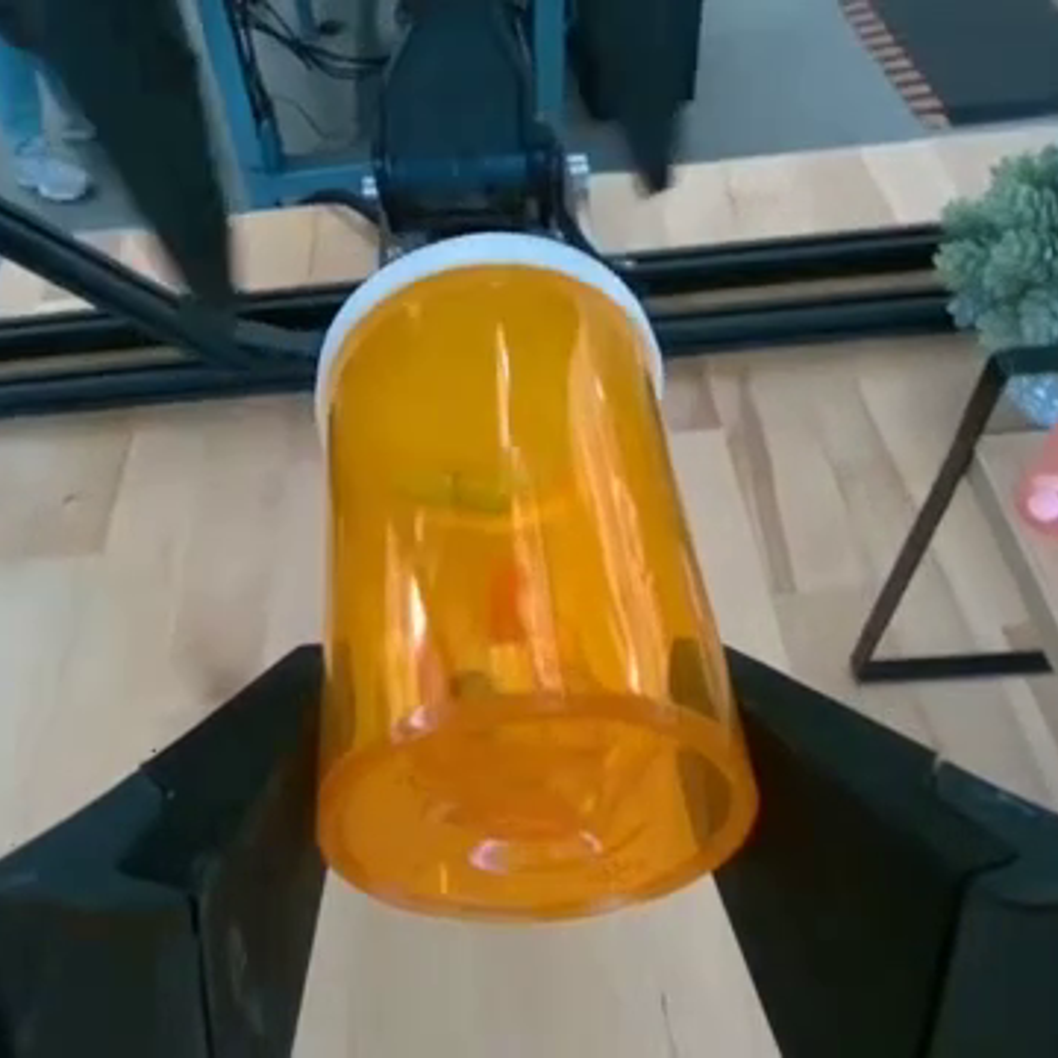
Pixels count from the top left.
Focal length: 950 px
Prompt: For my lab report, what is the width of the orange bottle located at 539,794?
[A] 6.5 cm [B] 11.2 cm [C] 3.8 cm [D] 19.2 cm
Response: C

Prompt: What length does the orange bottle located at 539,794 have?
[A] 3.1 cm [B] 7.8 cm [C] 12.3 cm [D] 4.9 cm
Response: B

